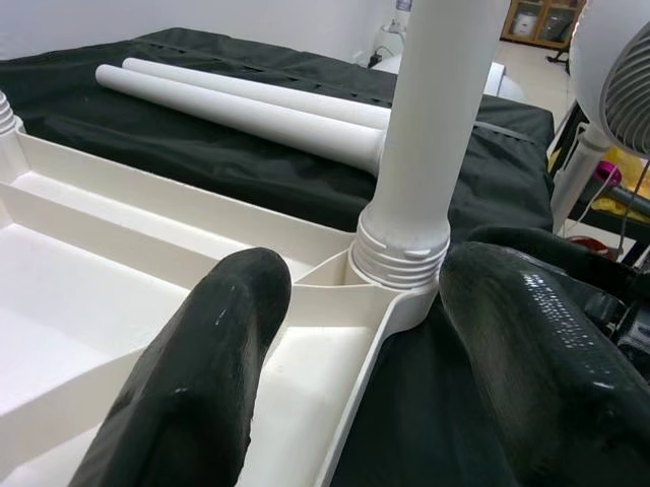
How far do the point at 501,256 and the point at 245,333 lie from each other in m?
0.054

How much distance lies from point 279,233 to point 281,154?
0.335 ft

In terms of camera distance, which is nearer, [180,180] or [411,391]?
[411,391]

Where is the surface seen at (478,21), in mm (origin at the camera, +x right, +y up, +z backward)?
(53, 78, -146)

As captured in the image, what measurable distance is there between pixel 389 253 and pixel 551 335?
14.3 cm

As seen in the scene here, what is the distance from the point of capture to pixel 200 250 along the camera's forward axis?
26.5cm

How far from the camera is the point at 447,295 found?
101mm

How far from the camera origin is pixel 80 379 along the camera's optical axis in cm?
16.0

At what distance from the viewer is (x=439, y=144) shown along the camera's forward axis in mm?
173

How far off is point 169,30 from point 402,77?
0.623 m

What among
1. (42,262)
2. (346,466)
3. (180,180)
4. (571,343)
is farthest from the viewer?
(180,180)

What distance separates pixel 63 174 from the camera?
0.995 ft

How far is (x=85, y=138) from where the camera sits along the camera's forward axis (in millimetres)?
338

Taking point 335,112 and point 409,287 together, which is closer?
point 409,287

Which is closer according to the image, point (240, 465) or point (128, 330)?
point (240, 465)

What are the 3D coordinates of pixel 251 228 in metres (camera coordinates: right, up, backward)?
(-0.052, 0.008, -0.274)

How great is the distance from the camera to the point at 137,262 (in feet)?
0.792

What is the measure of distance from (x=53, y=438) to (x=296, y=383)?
0.321 feet

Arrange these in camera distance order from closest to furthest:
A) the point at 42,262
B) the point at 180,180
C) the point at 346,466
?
1. the point at 346,466
2. the point at 42,262
3. the point at 180,180

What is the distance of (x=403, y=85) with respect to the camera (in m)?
0.170

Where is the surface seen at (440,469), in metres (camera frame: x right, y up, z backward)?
(0.046, -0.096, -0.172)

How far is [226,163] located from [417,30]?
204mm

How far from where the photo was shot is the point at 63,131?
348 millimetres
